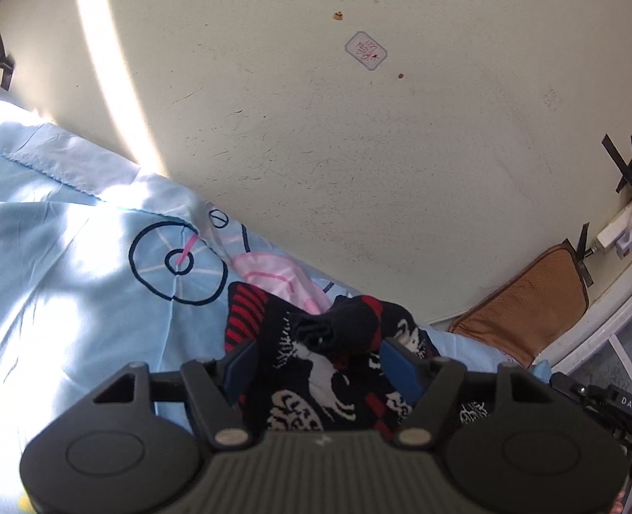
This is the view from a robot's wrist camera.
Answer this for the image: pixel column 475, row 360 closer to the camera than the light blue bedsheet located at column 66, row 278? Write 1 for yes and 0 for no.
0
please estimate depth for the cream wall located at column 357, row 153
about 11.0 inches
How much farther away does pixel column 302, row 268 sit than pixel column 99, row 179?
about 4.2 inches
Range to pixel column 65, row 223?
about 6.2 inches
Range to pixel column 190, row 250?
about 8.8 inches
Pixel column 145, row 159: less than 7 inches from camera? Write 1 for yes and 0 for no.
0
